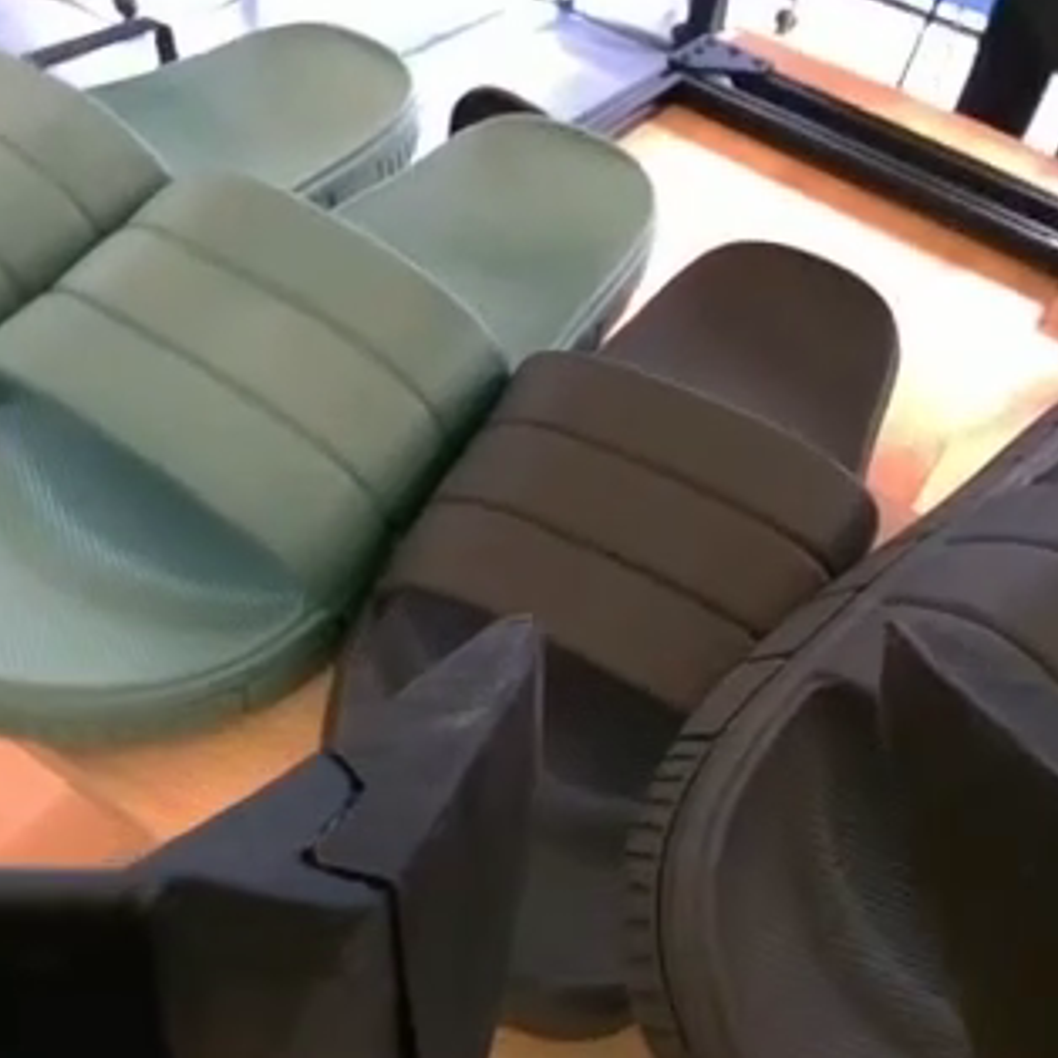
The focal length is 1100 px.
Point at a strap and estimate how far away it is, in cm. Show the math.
Position in the image: (244, 338)
Edges: (87, 258), (429, 473)
Span in pixels = sqrt((429 - 87)^2 + (473 - 258)^2) = 404 px
Actual span: about 7.9 cm
Depth = focal length * actual span / span in pixels = 1100 * 7.9 / 404 = 21.5 cm
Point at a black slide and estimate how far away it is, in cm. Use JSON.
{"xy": [648, 510], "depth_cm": 20.4}
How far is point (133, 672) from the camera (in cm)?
19.7
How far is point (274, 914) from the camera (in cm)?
4.2
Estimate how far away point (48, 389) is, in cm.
19.8
